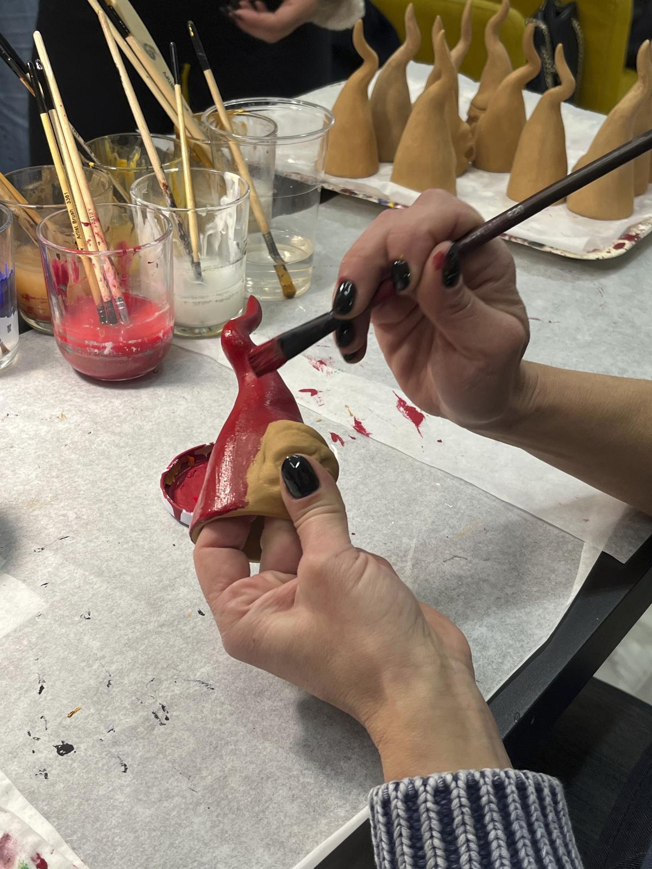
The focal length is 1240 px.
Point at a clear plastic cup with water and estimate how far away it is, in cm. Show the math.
Location: (279, 184)
Edges: (274, 99), (281, 297)
Apparent size = √((281 − 274)² + (297 − 99)²) = 198 px
Real size ≈ 12.5 cm
Depth = focal length × real size ÷ apparent size = 1240 × 12.5 ÷ 198 = 78.3 cm
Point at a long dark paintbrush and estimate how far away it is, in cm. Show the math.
Location: (243, 167)
Edges: (190, 21), (289, 297)
Apparent size = √((289 − 190)² + (297 − 21)²) = 293 px
Real size ≈ 17.9 cm
Depth = focal length × real size ÷ apparent size = 1240 × 17.9 ÷ 293 = 75.8 cm
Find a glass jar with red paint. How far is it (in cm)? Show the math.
Location: (111, 292)
Edges: (107, 205), (116, 379)
Apparent size = √((116 − 107)² + (379 − 205)²) = 174 px
Real size ≈ 9.5 cm
Depth = focal length × real size ÷ apparent size = 1240 × 9.5 ÷ 174 = 67.7 cm
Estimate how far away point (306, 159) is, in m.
0.771
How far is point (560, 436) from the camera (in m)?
0.620
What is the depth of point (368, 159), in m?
0.901
